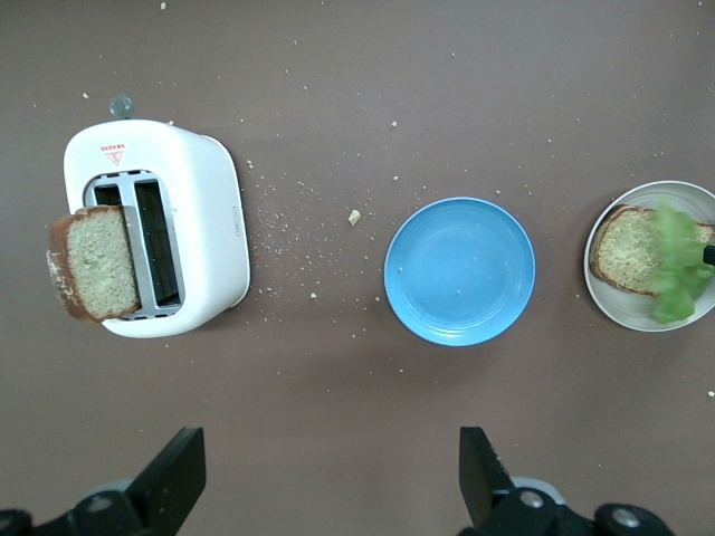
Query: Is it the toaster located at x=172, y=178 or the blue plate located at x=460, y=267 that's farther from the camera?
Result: the blue plate
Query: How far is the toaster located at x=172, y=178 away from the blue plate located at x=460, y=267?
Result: 14 in
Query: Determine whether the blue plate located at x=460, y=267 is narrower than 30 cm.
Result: yep
